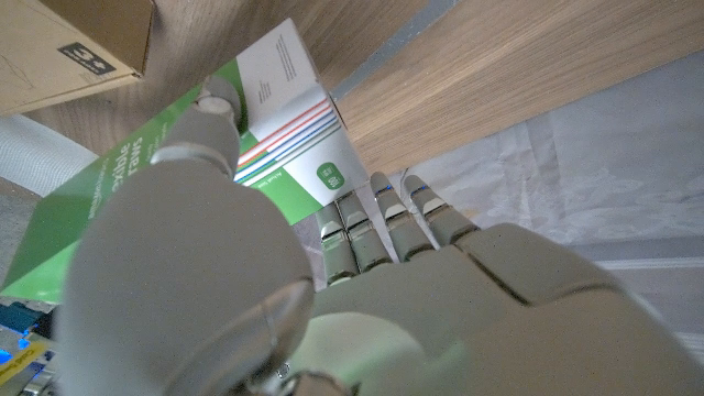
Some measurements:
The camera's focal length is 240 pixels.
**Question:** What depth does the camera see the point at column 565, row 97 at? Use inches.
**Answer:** ~13.1 inches

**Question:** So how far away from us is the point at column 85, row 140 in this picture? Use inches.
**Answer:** ~14.0 inches

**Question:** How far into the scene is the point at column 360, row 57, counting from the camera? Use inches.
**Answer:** ~9.9 inches

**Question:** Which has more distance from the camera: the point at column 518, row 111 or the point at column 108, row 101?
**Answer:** the point at column 518, row 111

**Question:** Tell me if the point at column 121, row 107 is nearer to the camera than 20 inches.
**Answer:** yes

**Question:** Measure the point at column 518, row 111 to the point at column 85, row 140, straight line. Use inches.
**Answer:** ~24.8 inches

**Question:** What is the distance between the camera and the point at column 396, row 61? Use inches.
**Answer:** ~10.1 inches

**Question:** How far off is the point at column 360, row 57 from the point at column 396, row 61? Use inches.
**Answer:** ~1.5 inches

